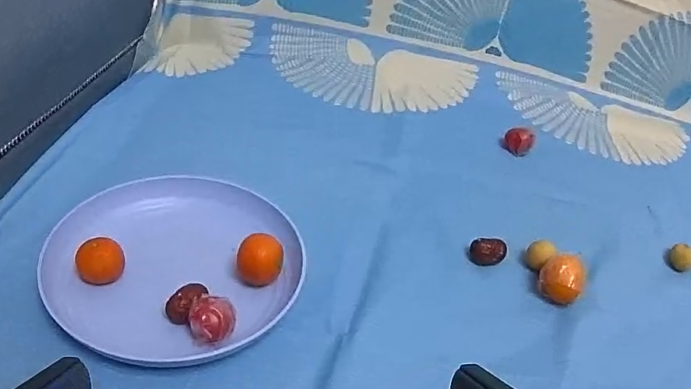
**i wonder if the red plastic-wrapped fruit at (213, 318) is wider than 0.52 inches
(Y/N)**
Y.

**How long would a straight line from the lilac plate at (178, 230) to the red plastic-wrapped fruit at (213, 318) be? Report lengths in inches. Round it.**
5 inches.

**At what distance from the camera does the lilac plate appear? Report lengths in inches. Round it.**
19 inches.

**Let me know the depth of the red plastic-wrapped fruit at (213, 318). Report lengths in inches. Round it.**
15 inches.

